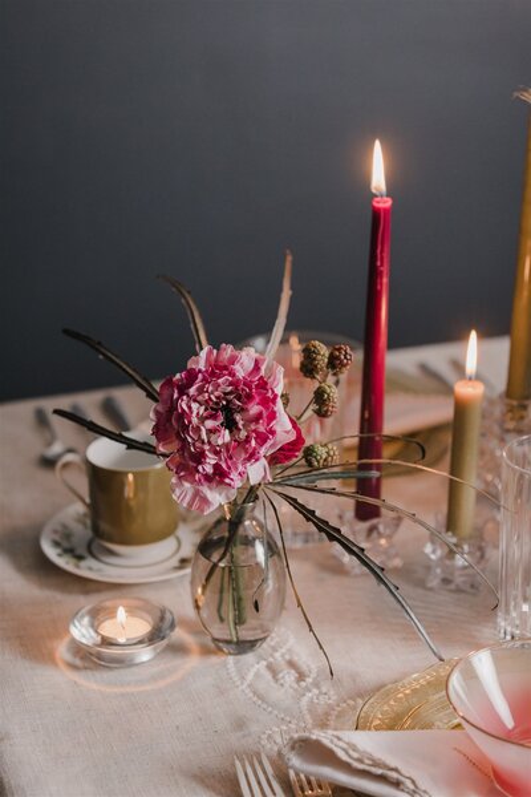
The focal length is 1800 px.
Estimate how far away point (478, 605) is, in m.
1.534
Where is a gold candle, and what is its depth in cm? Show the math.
Position in the image: (465, 446)
Edge pixels: (459, 539), (473, 330)
Size in the image = sqrt((473 - 459)^2 + (539 - 330)^2) = 209 px
Actual size: about 18.1 cm
Distance = focal length * actual size / size in the image = 1800 * 18.1 / 209 = 155.9 cm
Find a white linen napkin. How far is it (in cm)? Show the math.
Position in the image: (393, 763)
Edge pixels: (284, 752), (489, 771)
Size in the image = sqrt((489 - 284)^2 + (771 - 752)^2) = 206 px
Actual size: about 14.6 cm
Distance = focal length * actual size / size in the image = 1800 * 14.6 / 206 = 127.6 cm
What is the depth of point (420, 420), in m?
1.806
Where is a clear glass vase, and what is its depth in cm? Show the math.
Position in the image: (238, 581)
Edge pixels: (238, 505), (238, 654)
Size in the image = 654 - 505 = 149 px
Actual size: about 11.9 cm
Distance = focal length * actual size / size in the image = 1800 * 11.9 / 149 = 143.8 cm
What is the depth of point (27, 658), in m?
1.456
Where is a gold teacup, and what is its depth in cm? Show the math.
Position in the image: (126, 500)
Edge pixels: (90, 444), (163, 557)
Size in the image = sqrt((163 - 90)^2 + (557 - 444)^2) = 135 px
Actual size: about 11.8 cm
Distance = focal length * actual size / size in the image = 1800 * 11.8 / 135 = 157.3 cm
